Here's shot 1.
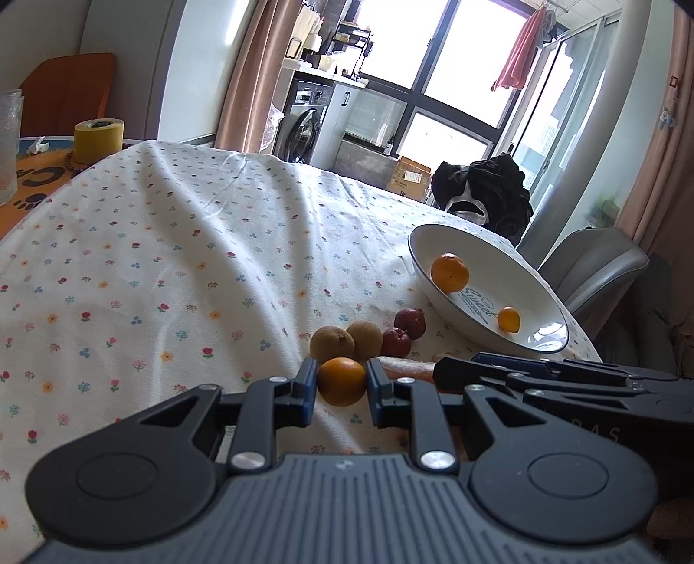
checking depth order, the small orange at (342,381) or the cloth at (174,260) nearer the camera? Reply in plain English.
Between the small orange at (342,381) and the cloth at (174,260), the lens is nearest to the small orange.
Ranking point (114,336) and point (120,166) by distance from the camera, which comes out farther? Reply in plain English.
For point (114,336) versus point (120,166), the deeper object is point (120,166).
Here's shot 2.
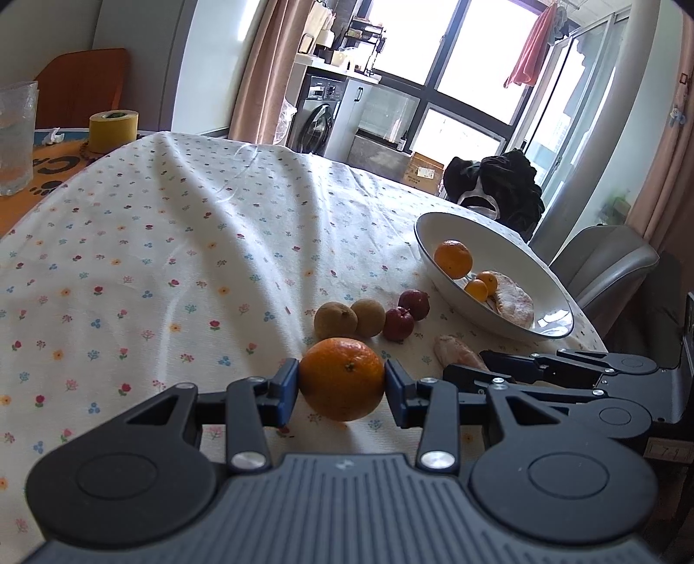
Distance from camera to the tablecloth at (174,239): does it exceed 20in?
No
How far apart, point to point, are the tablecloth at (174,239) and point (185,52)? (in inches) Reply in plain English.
Taking depth into account, the tablecloth at (174,239) and point (185,52) are 31.6in apart.
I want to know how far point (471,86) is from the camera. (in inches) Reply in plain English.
From the viewpoint of this photo, point (471,86) is 85.0in away.
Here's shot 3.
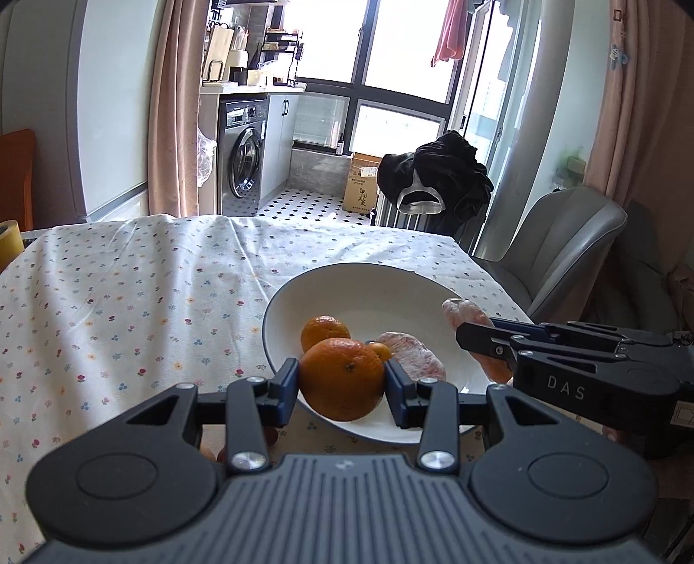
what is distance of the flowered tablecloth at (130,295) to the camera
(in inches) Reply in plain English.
Along the camera's viewing axis, the flowered tablecloth at (130,295) is 11.2in out.
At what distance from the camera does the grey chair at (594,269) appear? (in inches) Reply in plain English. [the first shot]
The distance between the lens and the grey chair at (594,269) is 36.1in.
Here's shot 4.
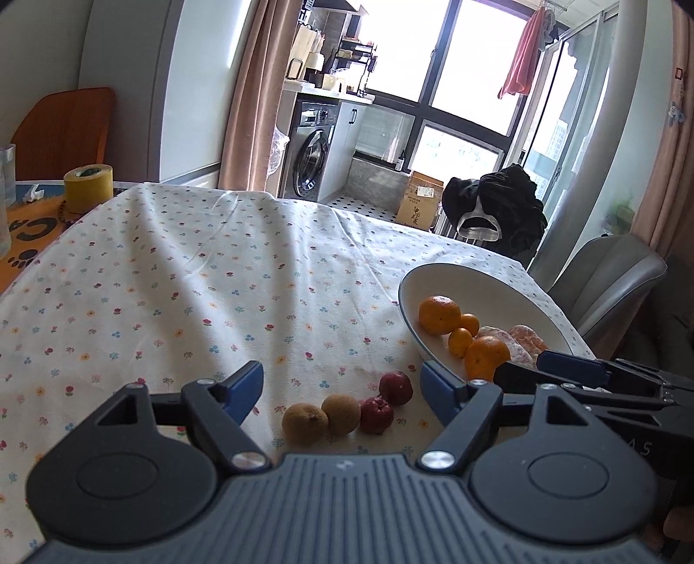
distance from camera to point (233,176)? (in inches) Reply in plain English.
The depth at point (233,176) is 44.6in.
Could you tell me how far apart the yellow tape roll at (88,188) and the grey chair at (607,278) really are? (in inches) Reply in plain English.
The Euclidean distance from the yellow tape roll at (88,188) to the grey chair at (607,278) measures 55.4in.
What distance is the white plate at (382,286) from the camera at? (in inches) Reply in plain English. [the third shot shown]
Relative to the camera, the white plate at (382,286) sits at a depth of 13.1in.
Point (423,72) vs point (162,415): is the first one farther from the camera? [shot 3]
Yes
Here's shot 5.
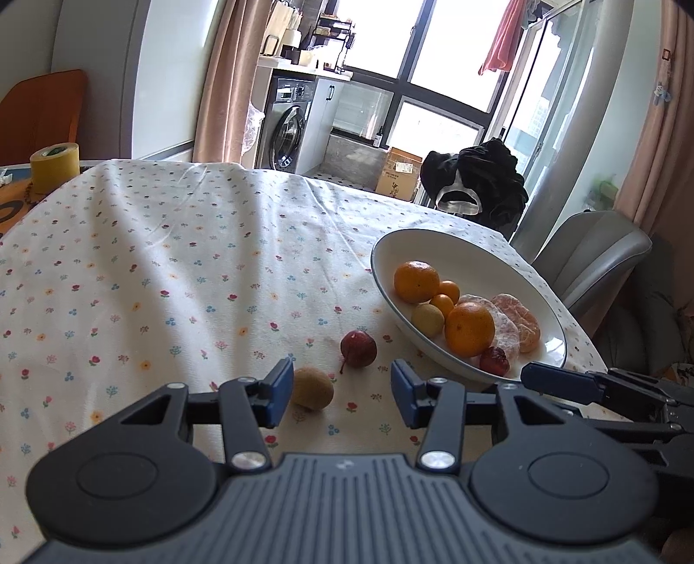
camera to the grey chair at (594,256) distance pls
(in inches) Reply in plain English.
The grey chair at (594,256) sits 33.9in from the camera.
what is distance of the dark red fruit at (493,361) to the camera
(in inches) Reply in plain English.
From the lens, the dark red fruit at (493,361) is about 8.6in away.
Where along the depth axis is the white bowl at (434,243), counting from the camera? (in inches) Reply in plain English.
The depth at the white bowl at (434,243) is 13.4in.
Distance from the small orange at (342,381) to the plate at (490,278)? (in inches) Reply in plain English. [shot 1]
The distance of the plate at (490,278) from the small orange at (342,381) is about 12.3in.
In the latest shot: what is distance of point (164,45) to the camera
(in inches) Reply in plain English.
Point (164,45) lies at roughly 24.0in from the camera.
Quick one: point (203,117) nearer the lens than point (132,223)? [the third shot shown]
No
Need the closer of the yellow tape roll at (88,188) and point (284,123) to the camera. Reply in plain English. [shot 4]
In the depth comparison of the yellow tape roll at (88,188) and point (284,123), the closer one is the yellow tape roll at (88,188).
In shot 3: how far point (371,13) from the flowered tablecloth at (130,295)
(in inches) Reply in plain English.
Point (371,13) and the flowered tablecloth at (130,295) sit about 109.4in from each other.
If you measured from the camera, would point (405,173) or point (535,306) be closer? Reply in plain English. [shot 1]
From the camera's viewpoint, the closer of point (405,173) and point (535,306) is point (535,306).
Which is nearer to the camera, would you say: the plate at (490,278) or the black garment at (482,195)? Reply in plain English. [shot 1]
In the depth comparison of the plate at (490,278) and the black garment at (482,195), the closer one is the plate.
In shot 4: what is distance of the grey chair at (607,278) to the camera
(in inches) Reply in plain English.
Relative to the camera, the grey chair at (607,278) sits at a depth of 34.1in.
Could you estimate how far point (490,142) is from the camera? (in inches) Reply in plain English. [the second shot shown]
From the lens, point (490,142) is about 94.2in away.
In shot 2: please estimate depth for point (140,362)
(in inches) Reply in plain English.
The distance from the camera to point (140,362) is 5.9in.
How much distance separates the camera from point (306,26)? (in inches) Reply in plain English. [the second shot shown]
The z-distance from the camera to point (306,26) is 48.0in.
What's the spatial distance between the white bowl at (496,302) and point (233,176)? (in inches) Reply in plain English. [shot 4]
distance from the white bowl at (496,302) to point (233,176) is roughly 42.7in
